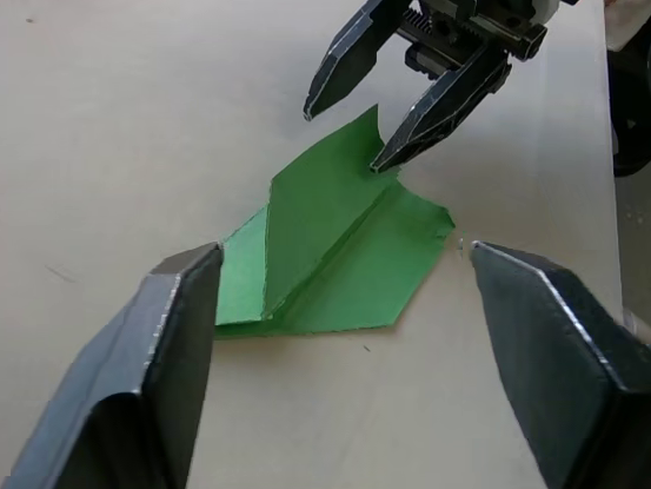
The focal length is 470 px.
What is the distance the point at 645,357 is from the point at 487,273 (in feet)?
0.12

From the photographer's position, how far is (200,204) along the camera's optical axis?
197 mm

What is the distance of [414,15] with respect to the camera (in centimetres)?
22.2

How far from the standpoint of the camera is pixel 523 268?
0.269 feet

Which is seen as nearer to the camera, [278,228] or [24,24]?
[278,228]

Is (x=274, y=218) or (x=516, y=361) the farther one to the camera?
(x=274, y=218)

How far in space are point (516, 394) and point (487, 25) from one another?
0.523ft

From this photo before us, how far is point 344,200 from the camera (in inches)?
8.23

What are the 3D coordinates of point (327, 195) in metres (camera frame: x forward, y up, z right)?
(0.204, 0.022, 0.001)

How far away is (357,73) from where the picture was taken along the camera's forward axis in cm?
23.0

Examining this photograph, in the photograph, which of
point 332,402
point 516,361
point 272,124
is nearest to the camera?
point 516,361

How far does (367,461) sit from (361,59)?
177mm

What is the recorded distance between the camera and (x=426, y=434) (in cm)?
16.2

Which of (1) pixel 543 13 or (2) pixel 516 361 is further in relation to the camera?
(1) pixel 543 13

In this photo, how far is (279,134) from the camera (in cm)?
22.8

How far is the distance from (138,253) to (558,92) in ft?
0.95

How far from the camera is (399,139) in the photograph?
0.21 m

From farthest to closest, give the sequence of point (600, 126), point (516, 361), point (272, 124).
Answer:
point (600, 126) → point (272, 124) → point (516, 361)

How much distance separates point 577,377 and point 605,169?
25.0cm

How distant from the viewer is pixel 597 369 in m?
0.06

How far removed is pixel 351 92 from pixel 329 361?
0.511 ft

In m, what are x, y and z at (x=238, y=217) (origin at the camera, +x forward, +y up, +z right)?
(0.198, 0.012, -0.037)

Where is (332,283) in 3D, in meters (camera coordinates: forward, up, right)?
(0.192, -0.016, 0.003)
